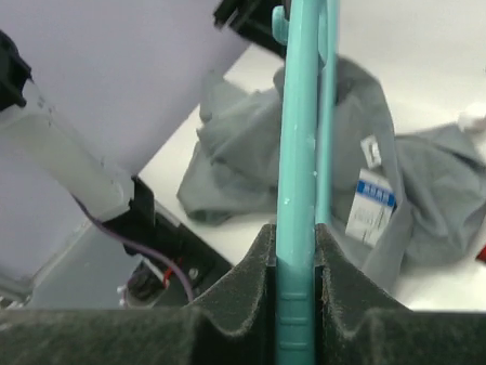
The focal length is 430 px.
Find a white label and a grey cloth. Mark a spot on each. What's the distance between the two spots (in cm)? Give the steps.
White label: at (375, 200), depth ≈ 50.4 cm
Grey cloth: at (437, 174), depth ≈ 51.4 cm
Offset across the image ≈ 8.4 cm
Depth offset = 51.4 - 50.4 = 1.0 cm
Total distance = √(offset across the image² + depth offset²) = √(8.4² + 1.0²) = 8.5 cm
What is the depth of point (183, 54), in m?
0.90
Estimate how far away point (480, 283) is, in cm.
45.5
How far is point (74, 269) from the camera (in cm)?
80.5
